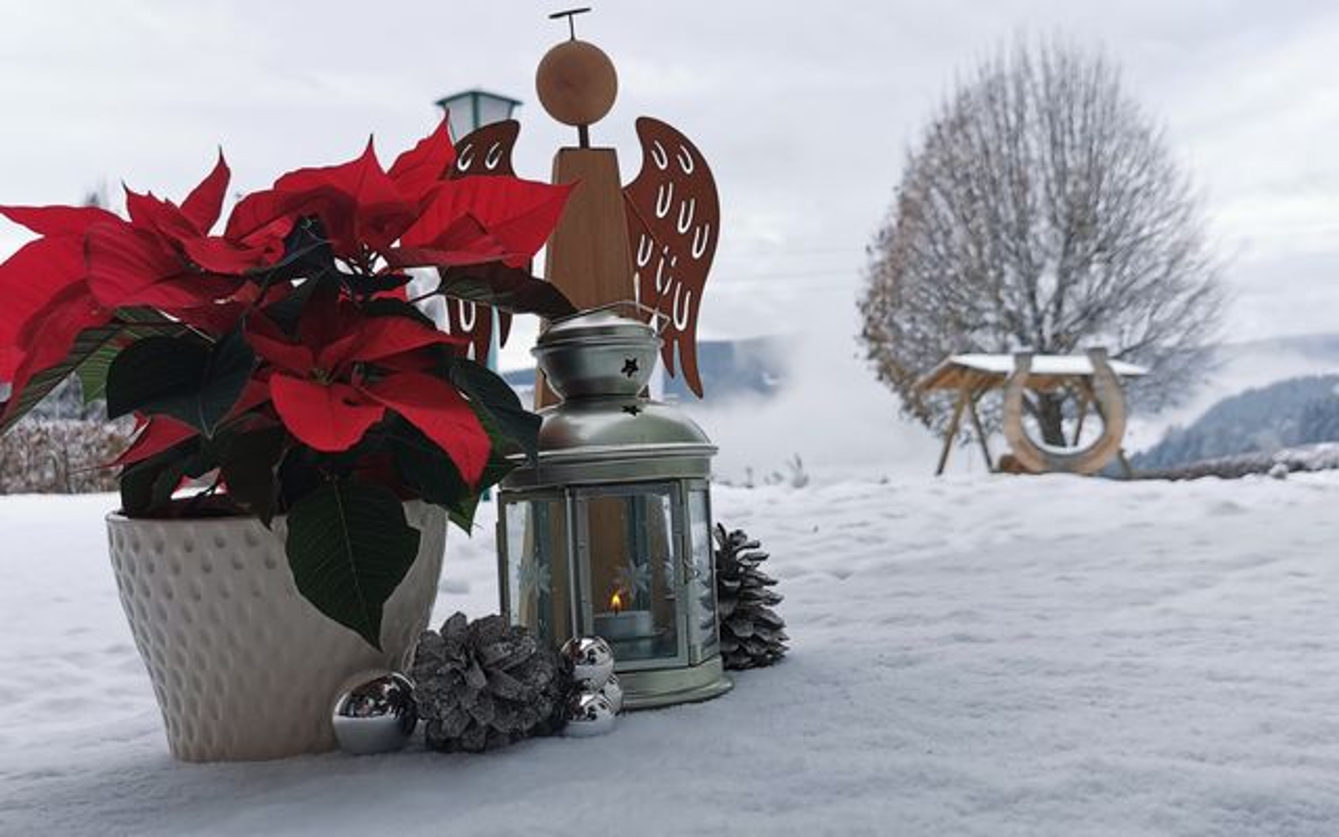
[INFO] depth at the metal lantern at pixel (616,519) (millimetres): 996
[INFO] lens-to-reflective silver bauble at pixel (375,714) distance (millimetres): 832
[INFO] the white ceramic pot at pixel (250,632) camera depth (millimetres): 822
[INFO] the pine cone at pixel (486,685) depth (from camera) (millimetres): 835
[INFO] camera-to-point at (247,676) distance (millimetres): 830
